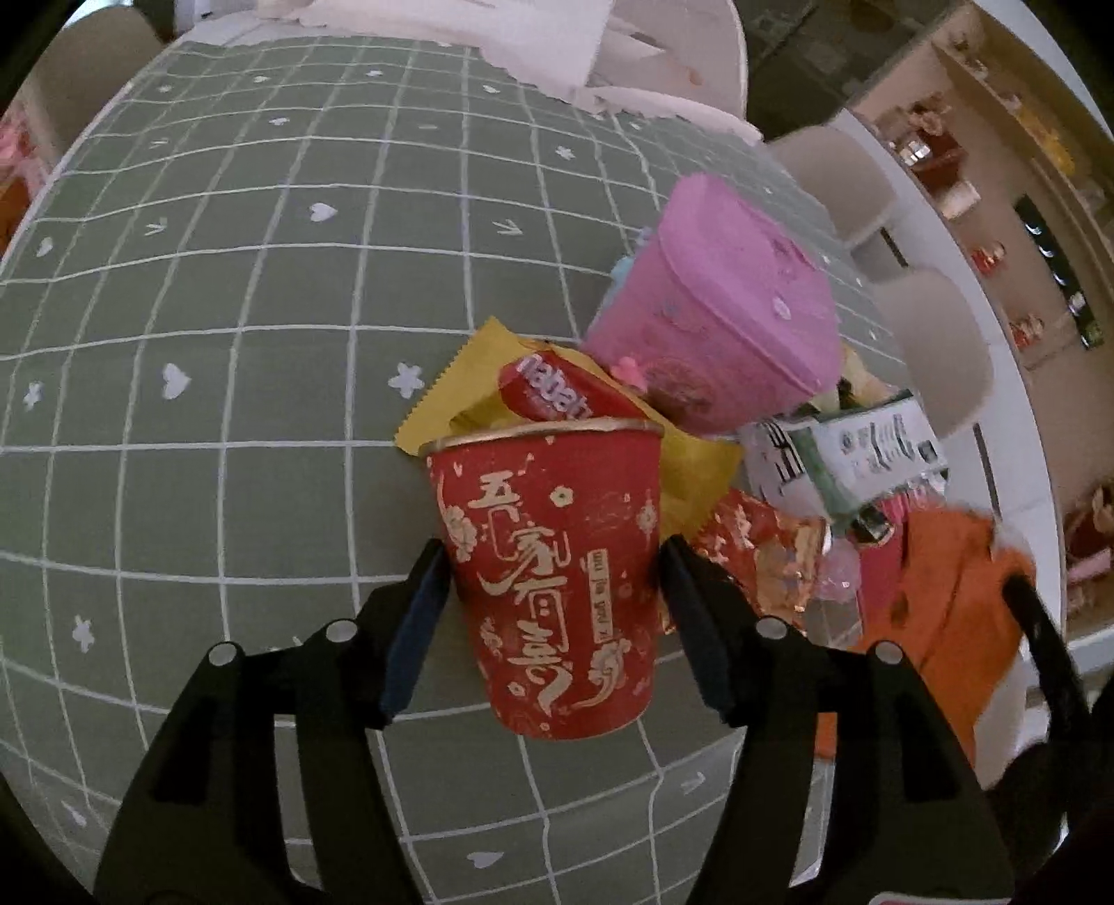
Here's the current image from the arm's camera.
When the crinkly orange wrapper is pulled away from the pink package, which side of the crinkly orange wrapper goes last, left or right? right
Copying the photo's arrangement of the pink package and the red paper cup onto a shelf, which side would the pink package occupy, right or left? right
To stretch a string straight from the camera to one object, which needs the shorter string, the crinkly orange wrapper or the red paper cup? the red paper cup
